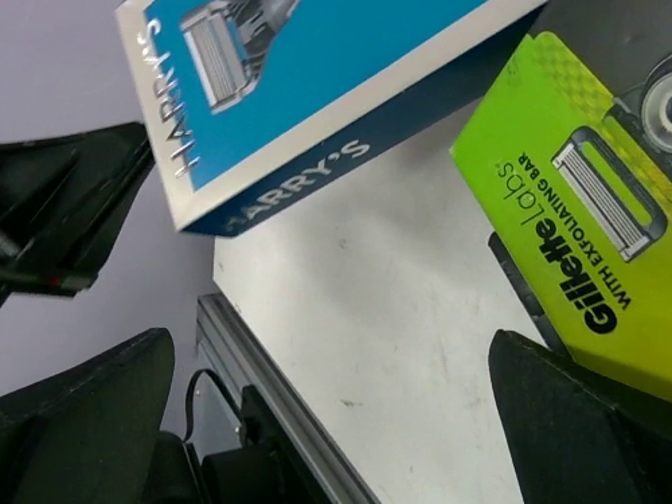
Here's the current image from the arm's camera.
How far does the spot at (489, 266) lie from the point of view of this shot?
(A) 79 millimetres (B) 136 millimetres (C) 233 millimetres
C
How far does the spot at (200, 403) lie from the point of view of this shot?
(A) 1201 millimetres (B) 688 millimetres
B
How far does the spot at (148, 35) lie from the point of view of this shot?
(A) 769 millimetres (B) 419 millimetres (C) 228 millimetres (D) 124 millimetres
C
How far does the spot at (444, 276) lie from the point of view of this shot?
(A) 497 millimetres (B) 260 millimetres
B
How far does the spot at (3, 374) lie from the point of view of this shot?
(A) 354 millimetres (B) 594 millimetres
B
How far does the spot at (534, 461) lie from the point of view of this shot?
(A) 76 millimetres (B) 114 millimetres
B
